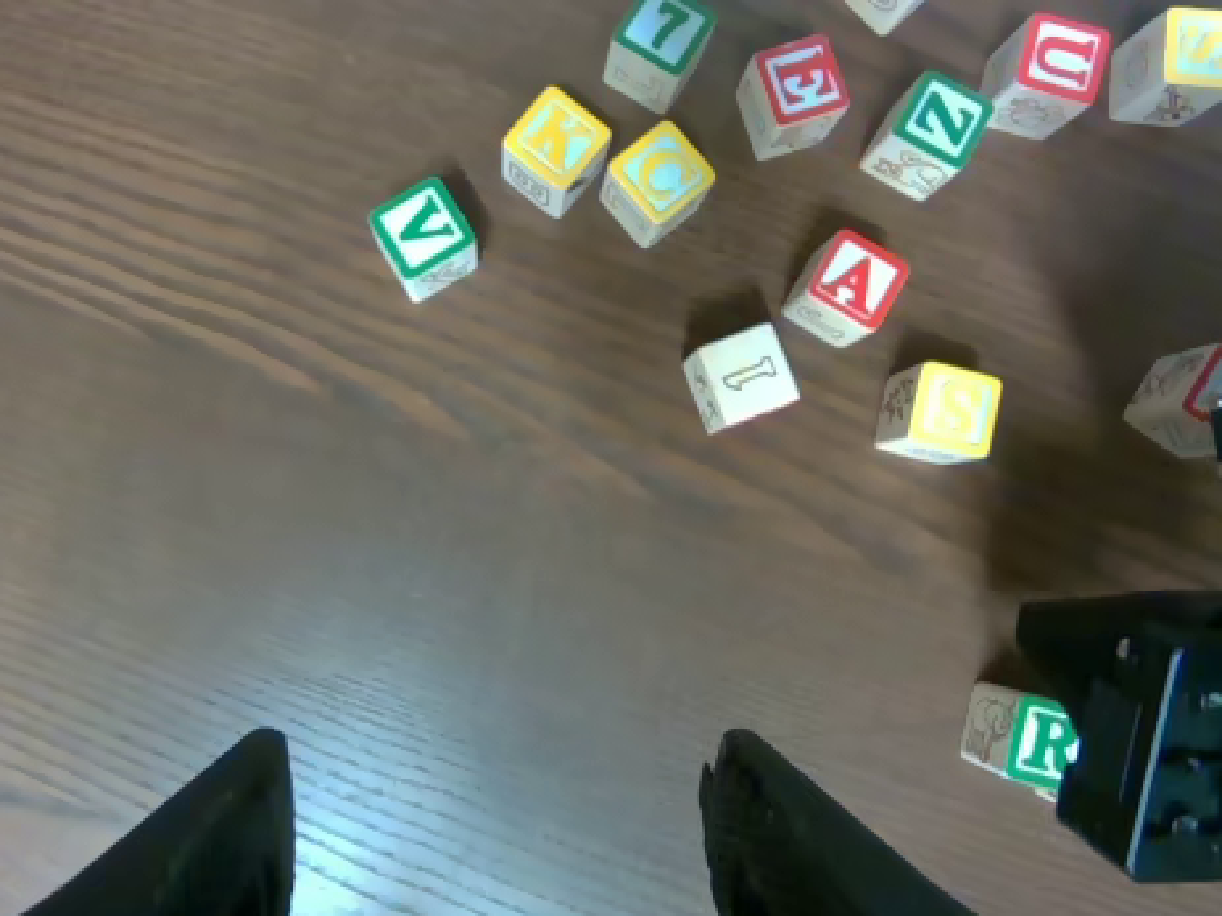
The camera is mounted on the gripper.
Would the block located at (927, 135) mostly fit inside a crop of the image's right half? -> Yes
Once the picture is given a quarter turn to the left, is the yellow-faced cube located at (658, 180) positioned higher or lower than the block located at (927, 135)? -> Lower
